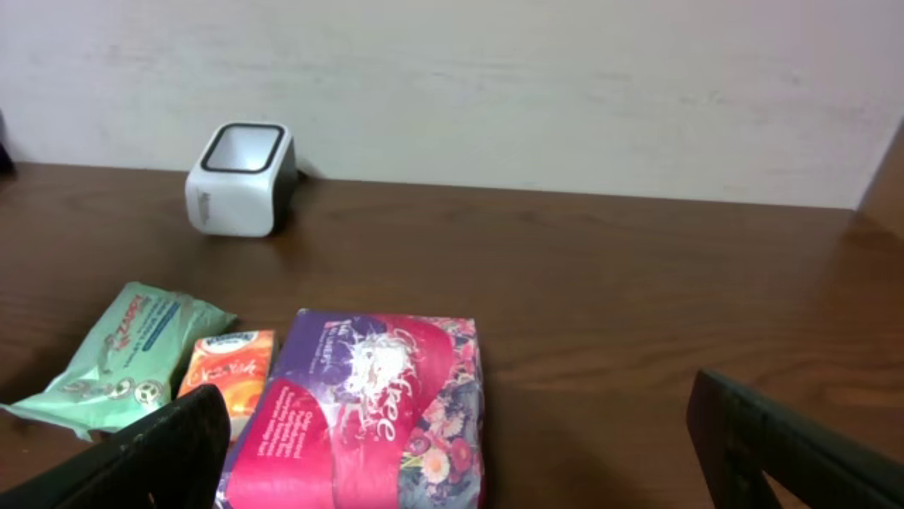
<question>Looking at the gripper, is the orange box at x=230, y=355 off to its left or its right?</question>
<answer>left</answer>
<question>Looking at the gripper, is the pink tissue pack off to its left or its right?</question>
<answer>left</answer>
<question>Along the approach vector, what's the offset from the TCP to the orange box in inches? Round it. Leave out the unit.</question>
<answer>6</answer>
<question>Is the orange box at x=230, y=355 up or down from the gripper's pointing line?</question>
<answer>down</answer>
